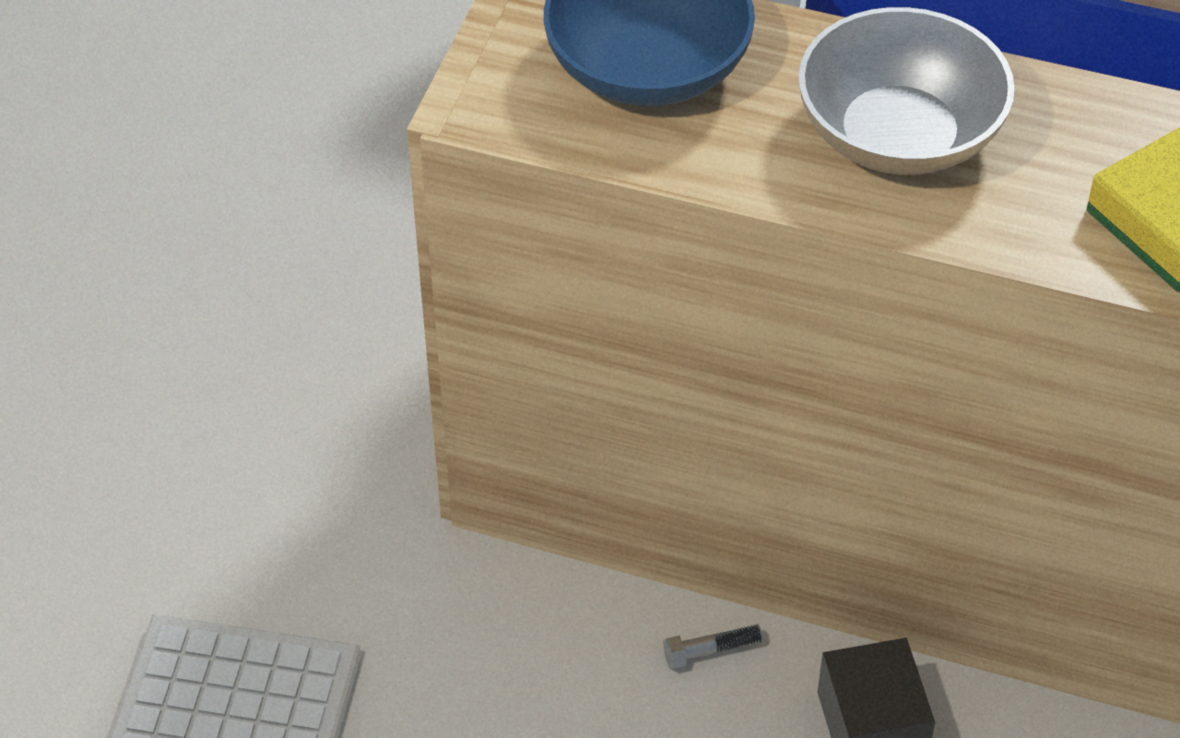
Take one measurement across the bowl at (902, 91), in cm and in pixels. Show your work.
Actual size ≈ 10.8 cm
Edge pixels: (800, 91), (1013, 91)
Size in pixels = 1013 - 800 = 213 px
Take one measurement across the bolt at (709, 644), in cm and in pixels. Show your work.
Actual size ≈ 6.2 cm
Edge pixels: (664, 654), (761, 633)
Size in pixels = √((761 - 664)² + (654 - 633)²) = 99 px
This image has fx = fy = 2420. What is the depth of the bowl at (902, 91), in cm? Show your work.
Depth = focal length × actual size / size in pixels = 2420 × 10.8 / 213 = 122.7 cm
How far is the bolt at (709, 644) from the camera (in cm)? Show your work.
Depth = focal length × actual size / size in pixels = 2420 × 6.2 / 99 = 151.6 cm
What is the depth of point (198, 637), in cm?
146.0
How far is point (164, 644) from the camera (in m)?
1.457
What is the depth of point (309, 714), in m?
1.426
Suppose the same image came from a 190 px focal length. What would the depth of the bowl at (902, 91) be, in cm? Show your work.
Depth = focal length × actual size / size in pixels = 190 × 10.8 / 213 = 9.6 cm
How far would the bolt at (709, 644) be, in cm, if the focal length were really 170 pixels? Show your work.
Depth = focal length × actual size / size in pixels = 170 × 6.2 / 99 = 10.6 cm
